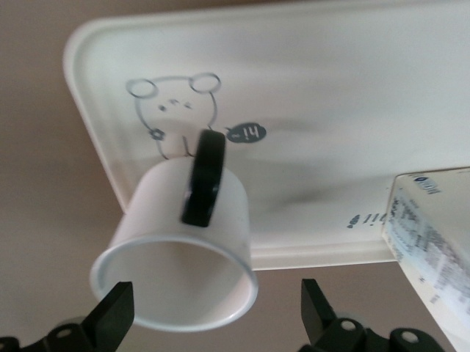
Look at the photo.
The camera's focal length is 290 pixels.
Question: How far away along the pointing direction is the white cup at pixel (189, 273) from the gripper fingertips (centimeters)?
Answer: About 5.2 centimeters.

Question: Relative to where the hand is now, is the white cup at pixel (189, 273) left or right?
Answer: Left.

